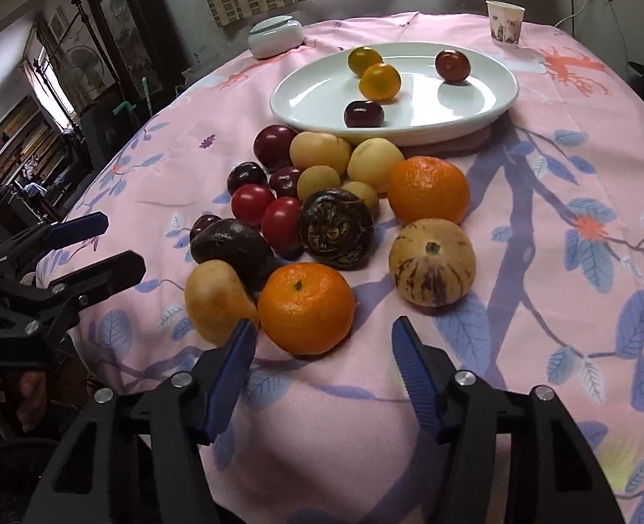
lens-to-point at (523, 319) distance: 11.4 cm
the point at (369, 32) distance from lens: 46.8 cm
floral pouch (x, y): not in view
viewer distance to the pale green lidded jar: 49.2 cm
